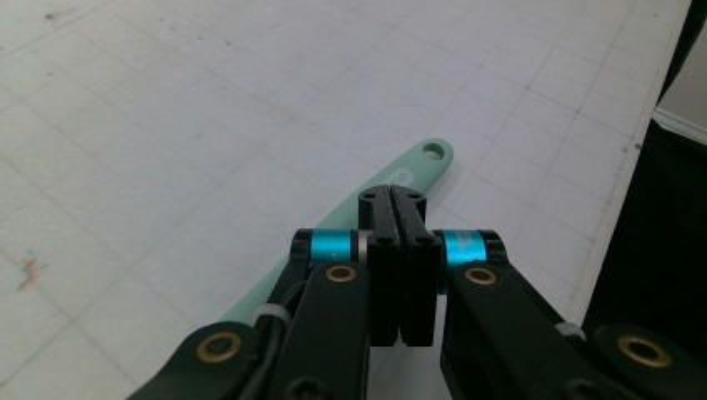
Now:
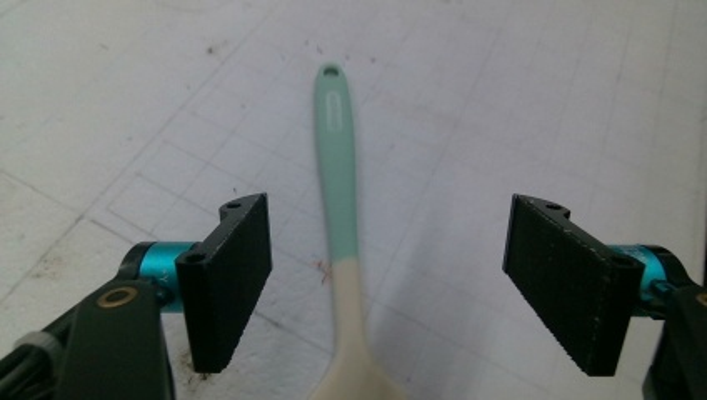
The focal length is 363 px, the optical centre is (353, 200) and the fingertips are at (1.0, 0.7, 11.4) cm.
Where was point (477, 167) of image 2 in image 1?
[294, 171]
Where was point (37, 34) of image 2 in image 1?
out of view
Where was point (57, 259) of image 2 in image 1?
out of view
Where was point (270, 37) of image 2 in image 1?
[125, 10]
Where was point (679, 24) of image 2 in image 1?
[622, 41]
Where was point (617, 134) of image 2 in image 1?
[503, 152]
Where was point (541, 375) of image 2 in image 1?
out of view
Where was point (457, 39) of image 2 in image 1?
[338, 30]
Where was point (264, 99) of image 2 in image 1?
[80, 69]
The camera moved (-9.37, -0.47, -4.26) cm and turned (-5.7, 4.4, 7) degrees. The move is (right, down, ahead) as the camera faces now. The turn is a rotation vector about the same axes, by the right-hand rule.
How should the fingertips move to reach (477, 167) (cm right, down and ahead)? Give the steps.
In image 1: (294, 171)
Lens distortion: small
Without the rotation = (294, 171) rotated by (5.7, -4.4, -7) degrees = (259, 143)
Shift in x = 259 − 477 = -218 px
Pixels from centre = 259 − 353 = -94 px
Depth = (focal length × move right − pixels from centre × move ahead) ÷ shift = (363 × (-9.37) − (-94) × (-4.26)) ÷ (-218) = (-3401.31 − 400.44) ÷ (-218) = -3801.75 ÷ (-218) = 17.4 cm
Right of the camera = (x − centre x) × depth ÷ focal length = (477 − 353) × 17.4 ÷ 363 = 5.9 cm
Down from the camera = (y − centre y) × depth ÷ focal length = (167 − 200) × 17.4 ÷ 363 = -1.6 cm
From the fingertips = (right, down, depth) − fingertips = (5.9, -1.6, 17.4) − (1.0, 0.7, 11.4) = (4.9, -2.3, 6.0) cm
Would the fingertips close on that exact spot? no
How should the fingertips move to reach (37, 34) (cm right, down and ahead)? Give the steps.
In image 1: out of view, so can't triangulate
Estimated depth ≈ 19.6 cm
Right of the camera = (x − centre x) × depth ÷ focal length = (37 − 353) × 19.6 ÷ 363 = -17.1 cm
Down from the camera = (y − centre y) × depth ÷ focal length = (34 − 200) × 19.6 ÷ 363 = -9.0 cm
From the fingertips = (right, down, depth) − fingertips = (-17.1, -9.0, 19.6) − (1.0, 0.7, 11.4) = (-18.1, -9.7, 8.2) cm
Would the fingertips close on that exact spot? no
